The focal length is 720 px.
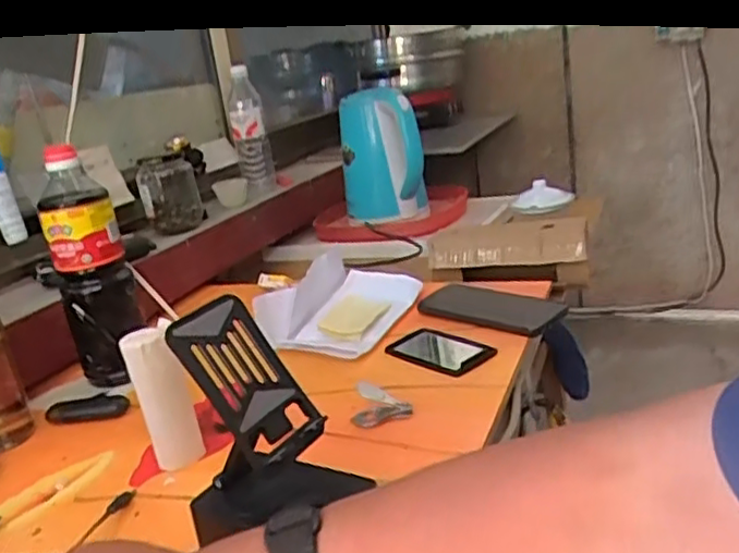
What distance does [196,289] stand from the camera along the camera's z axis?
3.459 ft

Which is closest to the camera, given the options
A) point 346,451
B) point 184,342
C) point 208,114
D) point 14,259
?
point 184,342

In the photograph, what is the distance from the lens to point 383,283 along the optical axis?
91.1 centimetres

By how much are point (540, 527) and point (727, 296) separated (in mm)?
1715

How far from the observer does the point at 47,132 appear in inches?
45.50

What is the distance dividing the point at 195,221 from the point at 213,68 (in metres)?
0.384

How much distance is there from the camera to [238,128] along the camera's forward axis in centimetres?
127.4

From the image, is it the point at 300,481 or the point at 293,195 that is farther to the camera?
the point at 293,195

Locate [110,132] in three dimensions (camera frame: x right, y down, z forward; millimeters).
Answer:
(-463, -258, 1286)

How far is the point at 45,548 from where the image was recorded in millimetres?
549

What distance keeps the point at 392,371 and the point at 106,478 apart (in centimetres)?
28.2

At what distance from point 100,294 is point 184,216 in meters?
0.334

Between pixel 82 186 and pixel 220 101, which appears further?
pixel 220 101

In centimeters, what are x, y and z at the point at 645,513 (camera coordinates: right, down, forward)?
(10.1, 8.7, 26.4)

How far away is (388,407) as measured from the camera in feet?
2.095

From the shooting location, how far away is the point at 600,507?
27.2 centimetres

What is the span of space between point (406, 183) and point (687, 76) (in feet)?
1.654

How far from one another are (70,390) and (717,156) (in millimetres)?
1299

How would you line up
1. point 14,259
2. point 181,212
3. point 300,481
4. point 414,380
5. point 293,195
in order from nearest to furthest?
1. point 300,481
2. point 414,380
3. point 14,259
4. point 181,212
5. point 293,195

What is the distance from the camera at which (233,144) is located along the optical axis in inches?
51.84

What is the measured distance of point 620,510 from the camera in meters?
0.268

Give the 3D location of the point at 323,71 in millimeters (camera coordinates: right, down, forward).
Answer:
(-111, -492, 1724)

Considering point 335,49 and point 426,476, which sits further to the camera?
point 335,49
